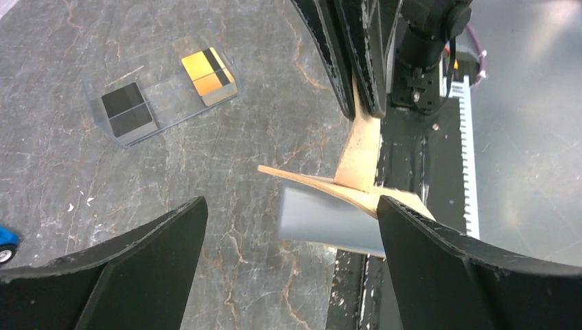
**How far is the gold credit card from where the fingertips are? No need to be exact.**
35 centimetres.

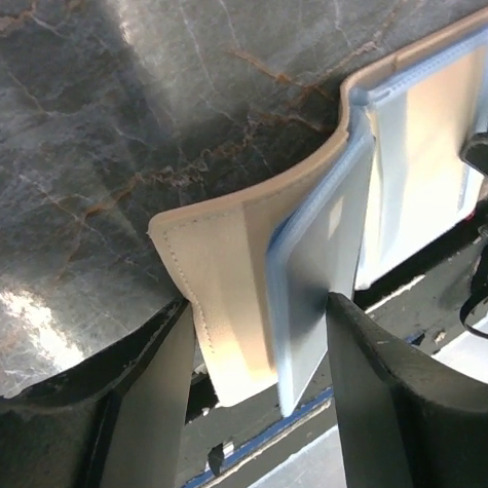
**How far is the beige card holder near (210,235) from where the fingertips are? No need to be exact.**
3 centimetres.

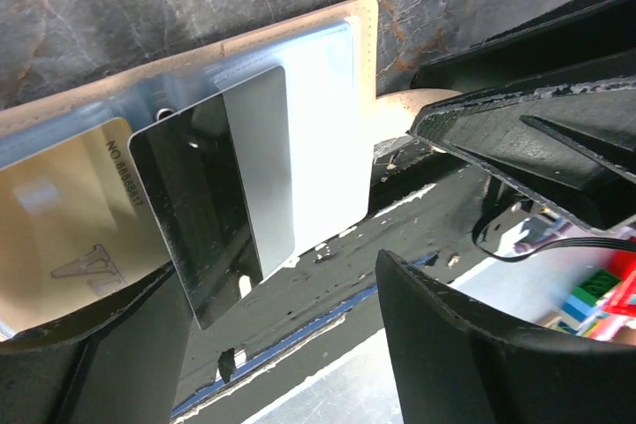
**How far is the beige card holder near (75,207) from where the fingertips are? No need to be exact.**
8 centimetres.

